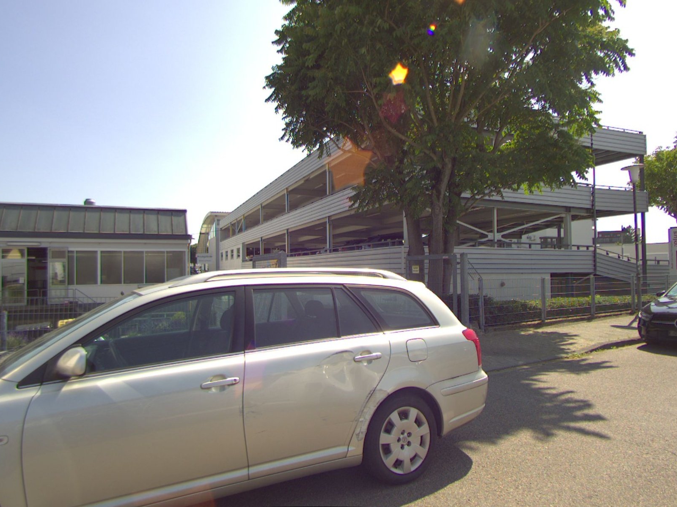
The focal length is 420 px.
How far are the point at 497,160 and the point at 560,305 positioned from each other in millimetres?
4536

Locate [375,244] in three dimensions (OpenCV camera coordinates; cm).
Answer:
(164, -38, 1856)

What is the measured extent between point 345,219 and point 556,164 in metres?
15.1

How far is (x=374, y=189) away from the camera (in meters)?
11.7

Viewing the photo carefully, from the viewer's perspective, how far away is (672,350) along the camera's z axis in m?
7.70

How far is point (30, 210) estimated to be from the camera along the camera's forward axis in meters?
23.5

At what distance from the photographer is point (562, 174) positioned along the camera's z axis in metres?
10.9

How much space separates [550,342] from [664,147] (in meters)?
26.4

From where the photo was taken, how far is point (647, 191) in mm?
26789

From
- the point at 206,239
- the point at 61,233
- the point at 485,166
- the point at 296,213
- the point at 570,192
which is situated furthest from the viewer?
the point at 206,239

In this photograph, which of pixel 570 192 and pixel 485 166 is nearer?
pixel 485 166

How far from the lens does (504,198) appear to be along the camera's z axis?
1953 cm

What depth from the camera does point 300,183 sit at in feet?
105

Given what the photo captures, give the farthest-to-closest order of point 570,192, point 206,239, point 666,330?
point 206,239, point 570,192, point 666,330

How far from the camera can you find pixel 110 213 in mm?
25432

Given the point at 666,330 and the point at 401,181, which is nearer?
the point at 666,330

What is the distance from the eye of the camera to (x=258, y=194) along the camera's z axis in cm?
3871

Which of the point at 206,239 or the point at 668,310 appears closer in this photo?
the point at 668,310

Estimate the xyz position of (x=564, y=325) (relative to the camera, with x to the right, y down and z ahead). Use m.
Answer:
(5.34, 1.63, 10.15)

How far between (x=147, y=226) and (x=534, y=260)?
22226 mm

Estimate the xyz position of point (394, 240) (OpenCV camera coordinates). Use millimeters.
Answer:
(2291, -511, 17403)

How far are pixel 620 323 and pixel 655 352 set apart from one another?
3204mm

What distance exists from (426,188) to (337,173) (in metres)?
17.4
